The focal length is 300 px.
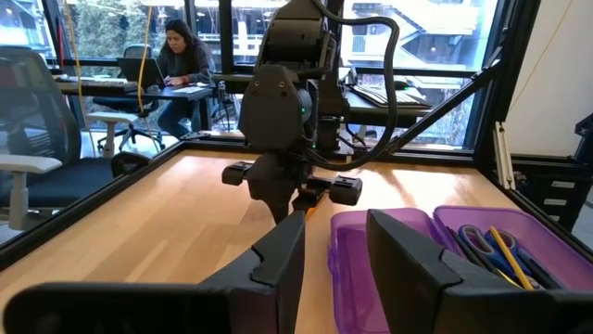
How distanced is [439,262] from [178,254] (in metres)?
0.380

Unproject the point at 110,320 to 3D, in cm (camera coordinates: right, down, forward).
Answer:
(-2.3, 1.9, 3.6)

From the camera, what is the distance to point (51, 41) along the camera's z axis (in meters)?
3.287

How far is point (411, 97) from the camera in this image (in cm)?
104.9

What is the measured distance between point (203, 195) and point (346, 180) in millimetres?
281

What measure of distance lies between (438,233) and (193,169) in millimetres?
491

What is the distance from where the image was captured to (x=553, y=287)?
1.151ft

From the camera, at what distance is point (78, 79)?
199.2cm

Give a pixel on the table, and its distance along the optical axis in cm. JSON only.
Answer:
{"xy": [172, 96], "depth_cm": 187.9}

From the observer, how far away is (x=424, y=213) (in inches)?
18.03

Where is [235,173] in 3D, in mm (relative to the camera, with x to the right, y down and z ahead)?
(-83, 6, 391)

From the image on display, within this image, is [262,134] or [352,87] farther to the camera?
[352,87]

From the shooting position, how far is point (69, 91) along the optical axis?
73.93 inches

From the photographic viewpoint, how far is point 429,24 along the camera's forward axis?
9.734 feet

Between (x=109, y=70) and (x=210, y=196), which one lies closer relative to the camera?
(x=210, y=196)

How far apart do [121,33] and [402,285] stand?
154.26 inches

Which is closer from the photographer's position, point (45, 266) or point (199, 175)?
point (45, 266)

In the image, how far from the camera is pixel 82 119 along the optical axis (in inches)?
77.52
